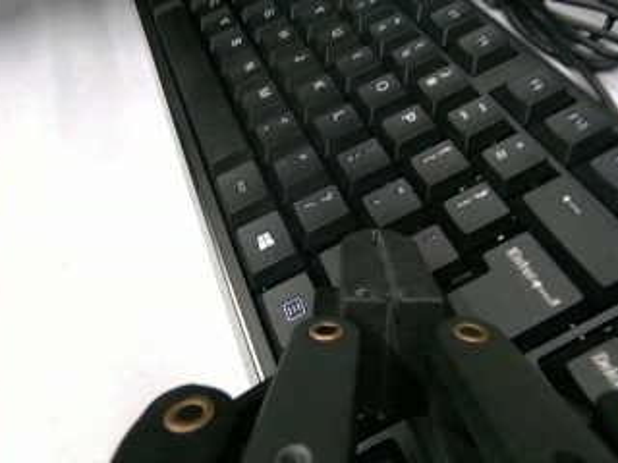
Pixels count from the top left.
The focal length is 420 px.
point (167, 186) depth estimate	17.4 centimeters
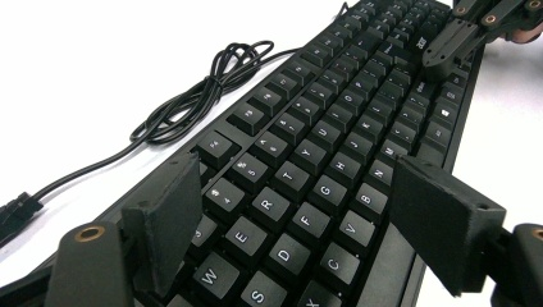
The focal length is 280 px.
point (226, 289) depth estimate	10.3 centimeters
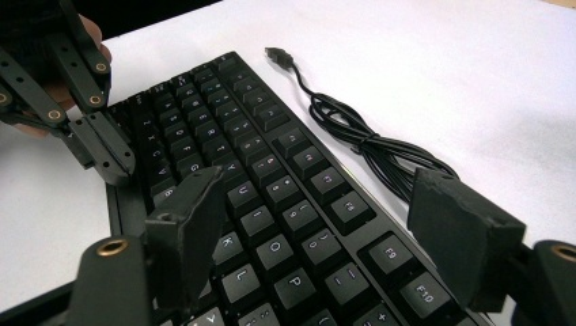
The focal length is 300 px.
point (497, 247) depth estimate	6.2 centimeters
